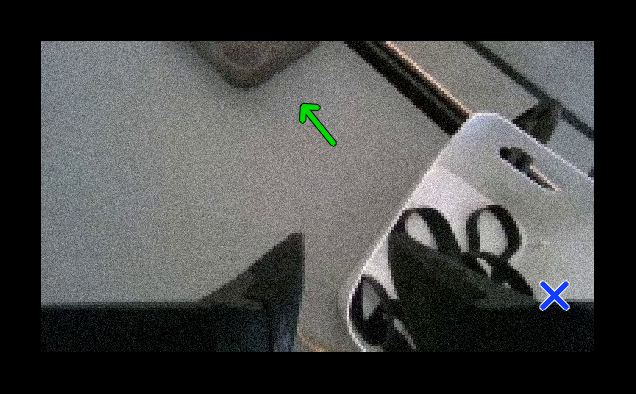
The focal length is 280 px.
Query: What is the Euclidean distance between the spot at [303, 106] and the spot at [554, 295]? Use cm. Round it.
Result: 27 cm.
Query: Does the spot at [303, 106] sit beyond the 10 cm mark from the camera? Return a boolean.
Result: True
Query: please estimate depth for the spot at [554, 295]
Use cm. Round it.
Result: 21 cm.
